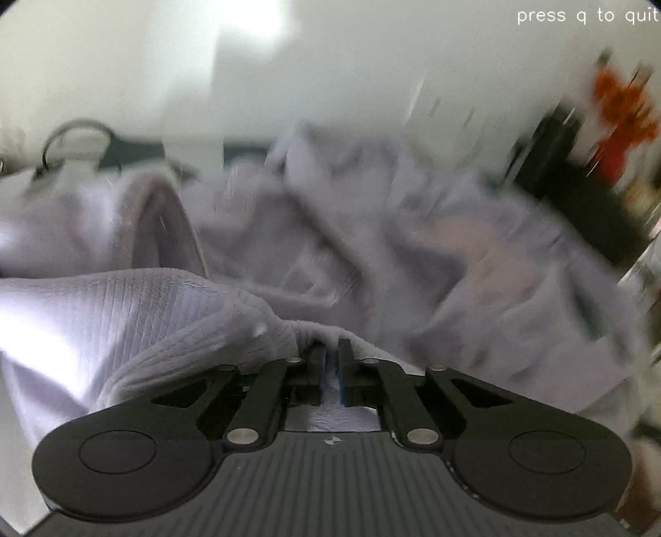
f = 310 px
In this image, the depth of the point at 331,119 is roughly 48.8 cm.
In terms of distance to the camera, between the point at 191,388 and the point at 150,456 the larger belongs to the point at 191,388.
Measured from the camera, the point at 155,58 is 32.1 cm away.
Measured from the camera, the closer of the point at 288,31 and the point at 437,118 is the point at 288,31.
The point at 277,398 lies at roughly 7.6 cm from the camera.
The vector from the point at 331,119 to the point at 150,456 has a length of 53.9 cm.
